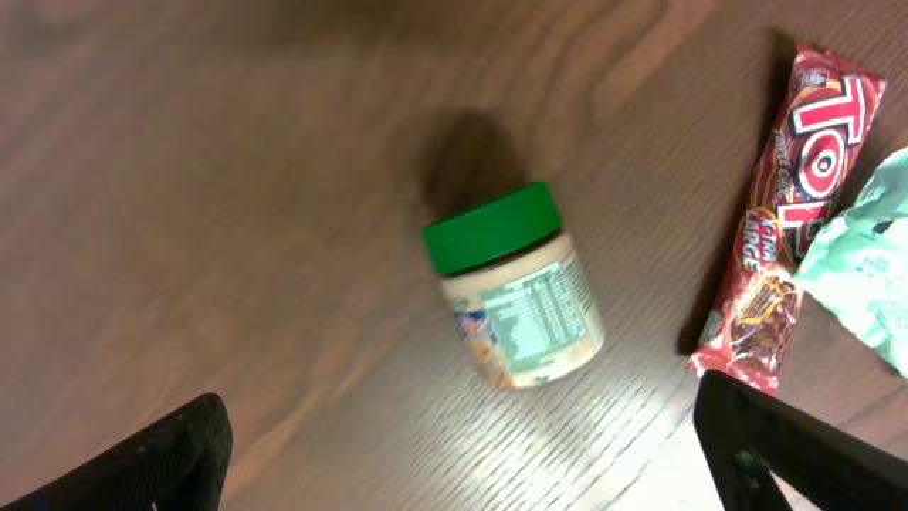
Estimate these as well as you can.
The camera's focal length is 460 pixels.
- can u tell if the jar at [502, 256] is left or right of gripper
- right
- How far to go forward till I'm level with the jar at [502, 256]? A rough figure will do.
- 0.10 m
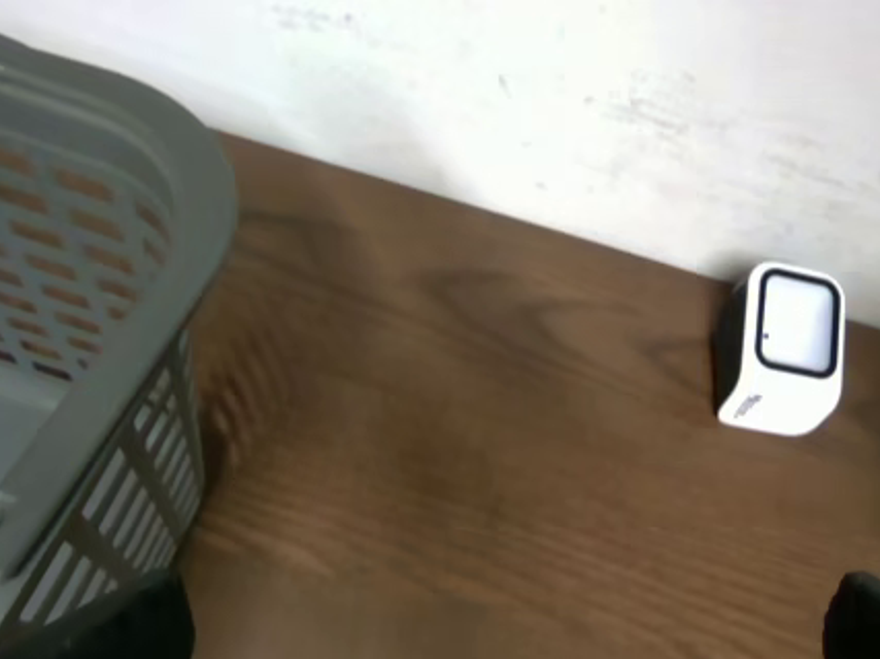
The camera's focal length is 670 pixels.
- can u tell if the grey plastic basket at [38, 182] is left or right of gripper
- left
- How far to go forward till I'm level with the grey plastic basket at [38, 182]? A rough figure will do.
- 0.24 m
